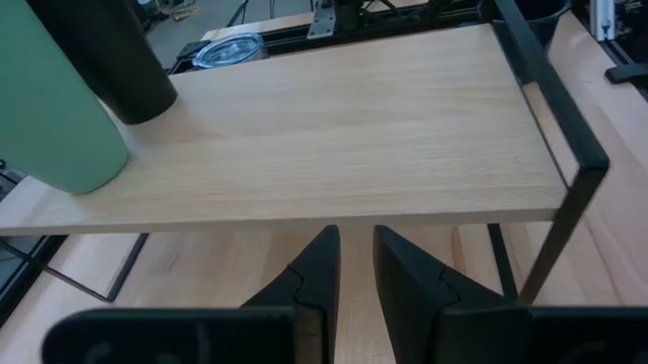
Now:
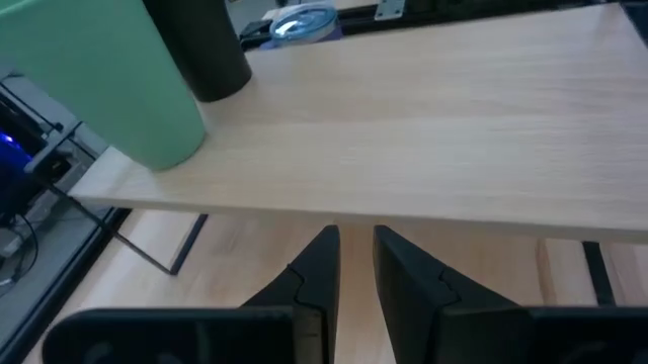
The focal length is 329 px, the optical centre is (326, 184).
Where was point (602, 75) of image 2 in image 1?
[478, 83]
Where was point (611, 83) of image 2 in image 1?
[484, 90]
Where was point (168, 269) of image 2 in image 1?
[105, 296]
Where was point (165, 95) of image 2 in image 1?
[81, 119]
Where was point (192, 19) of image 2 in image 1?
[109, 44]
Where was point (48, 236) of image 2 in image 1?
out of view
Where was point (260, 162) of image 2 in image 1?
[184, 178]
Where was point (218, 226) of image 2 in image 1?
[157, 249]
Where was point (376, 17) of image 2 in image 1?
[308, 36]
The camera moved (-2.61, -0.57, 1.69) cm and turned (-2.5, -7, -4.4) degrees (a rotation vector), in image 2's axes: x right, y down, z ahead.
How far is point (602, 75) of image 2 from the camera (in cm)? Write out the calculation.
Match in image 1: (478, 83)
Lens distortion: small
With the camera's turn undone = (478, 83) rotated by (2.5, 7, 4.4) degrees = (541, 74)
Disparity in x = 541 - 602 = -61 px
Pixels from centre = 541 - 326 = 215 px
Depth = (focal length · move right - pixels from centre · move ahead) / disparity = (329 · (-2.61) - 215 · 1.69) / (-61) = (-858.69 - 363.35) / (-61) = -1222.04 / (-61) = 20.0 cm
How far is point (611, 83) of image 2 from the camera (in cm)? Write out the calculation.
Match in image 1: (484, 90)
Lens distortion: small
With the camera's turn undone = (484, 90) rotated by (2.5, 7, 4.4) degrees = (548, 82)
Disparity in x = 548 - 611 = -63 px
Pixels from centre = 548 - 326 = 222 px
Depth = (focal length · move right - pixels from centre · move ahead) / disparity = (329 · (-2.61) - 222 · 1.69) / (-63) = (-858.69 - 375.18) / (-63) = -1233.87 / (-63) = 19.6 cm
